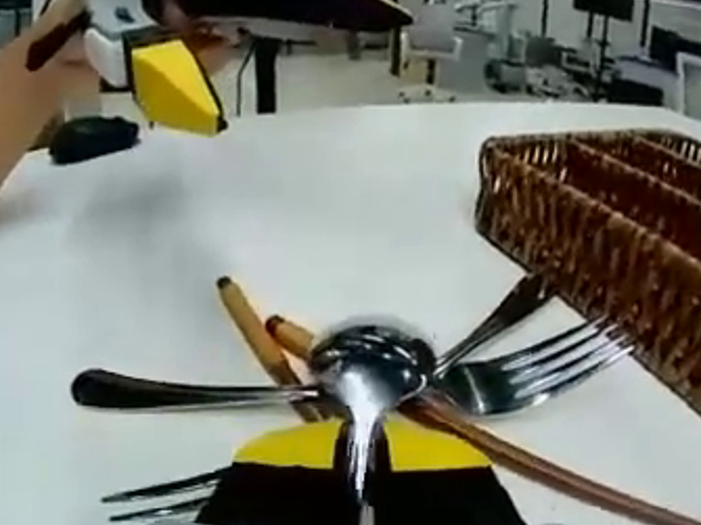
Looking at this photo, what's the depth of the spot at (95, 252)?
22.9cm
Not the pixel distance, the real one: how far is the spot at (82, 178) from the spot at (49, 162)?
9.3cm
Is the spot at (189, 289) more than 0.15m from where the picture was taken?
yes
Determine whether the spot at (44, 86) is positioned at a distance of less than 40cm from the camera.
yes
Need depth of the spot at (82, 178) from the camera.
33.0cm
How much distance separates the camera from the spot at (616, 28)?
381.7cm
